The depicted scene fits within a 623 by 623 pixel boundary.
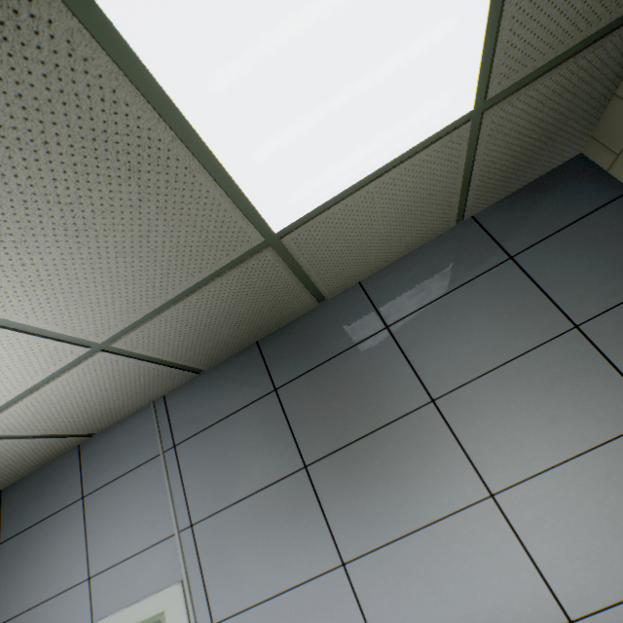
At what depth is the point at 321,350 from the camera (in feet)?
6.56

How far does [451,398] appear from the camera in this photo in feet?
5.49

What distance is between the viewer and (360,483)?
5.51 ft

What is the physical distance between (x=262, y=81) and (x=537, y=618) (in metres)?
2.25

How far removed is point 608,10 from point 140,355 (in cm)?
253

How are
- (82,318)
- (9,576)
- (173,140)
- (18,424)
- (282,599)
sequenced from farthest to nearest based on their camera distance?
(9,576)
(18,424)
(282,599)
(82,318)
(173,140)

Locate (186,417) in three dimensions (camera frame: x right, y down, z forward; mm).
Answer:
(-867, 732, 2160)

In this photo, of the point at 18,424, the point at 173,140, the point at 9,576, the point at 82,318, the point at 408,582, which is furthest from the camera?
the point at 9,576

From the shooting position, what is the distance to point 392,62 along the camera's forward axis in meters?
0.97

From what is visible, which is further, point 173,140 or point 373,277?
point 373,277

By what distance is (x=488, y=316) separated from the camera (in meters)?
1.75

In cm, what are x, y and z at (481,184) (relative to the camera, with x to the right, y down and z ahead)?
(94, -70, 172)

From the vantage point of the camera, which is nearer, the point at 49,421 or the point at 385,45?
the point at 385,45

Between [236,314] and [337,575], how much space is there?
4.76 ft

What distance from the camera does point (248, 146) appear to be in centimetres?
100

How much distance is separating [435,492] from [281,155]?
1.69 meters

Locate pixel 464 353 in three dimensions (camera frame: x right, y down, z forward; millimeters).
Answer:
(849, 234, 1725)

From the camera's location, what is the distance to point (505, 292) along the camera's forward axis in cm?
176

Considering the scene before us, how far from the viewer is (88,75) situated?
0.71 meters

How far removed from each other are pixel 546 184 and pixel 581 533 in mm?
1831

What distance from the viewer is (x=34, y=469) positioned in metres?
2.42

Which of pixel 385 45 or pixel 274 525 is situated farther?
pixel 274 525

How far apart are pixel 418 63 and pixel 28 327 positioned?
1.74m
